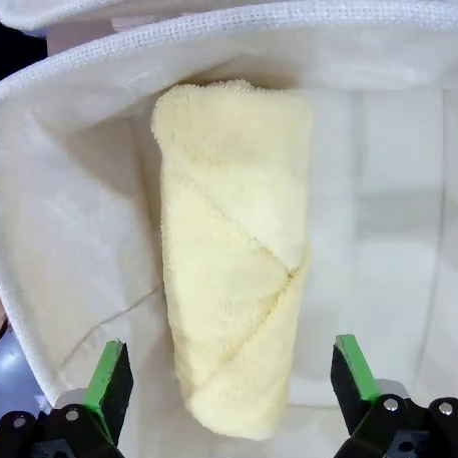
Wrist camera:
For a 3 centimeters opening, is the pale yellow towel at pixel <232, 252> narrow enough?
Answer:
No
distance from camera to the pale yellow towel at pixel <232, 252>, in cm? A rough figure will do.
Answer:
17
